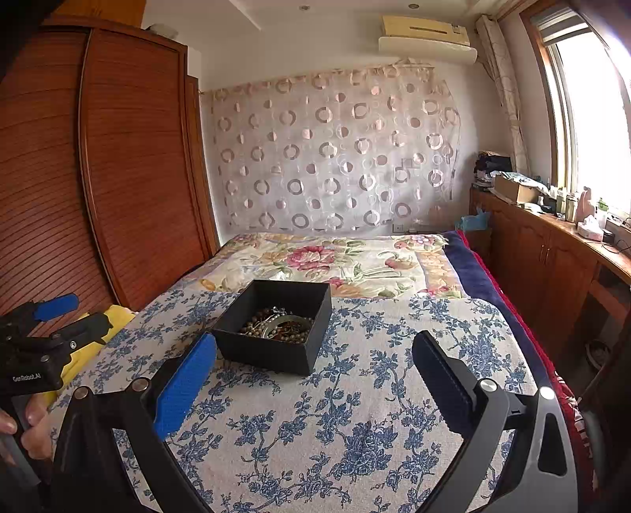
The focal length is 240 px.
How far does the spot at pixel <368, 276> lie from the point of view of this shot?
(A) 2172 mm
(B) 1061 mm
B
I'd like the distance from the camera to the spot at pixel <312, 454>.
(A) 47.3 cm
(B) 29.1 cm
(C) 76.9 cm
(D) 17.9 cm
D
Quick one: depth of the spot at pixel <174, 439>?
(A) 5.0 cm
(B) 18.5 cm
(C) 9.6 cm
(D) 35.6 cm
B
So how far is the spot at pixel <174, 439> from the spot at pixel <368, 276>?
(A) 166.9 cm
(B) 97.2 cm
B
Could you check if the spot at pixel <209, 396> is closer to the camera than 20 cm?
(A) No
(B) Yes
A
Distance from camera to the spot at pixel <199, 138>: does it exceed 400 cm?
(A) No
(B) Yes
A
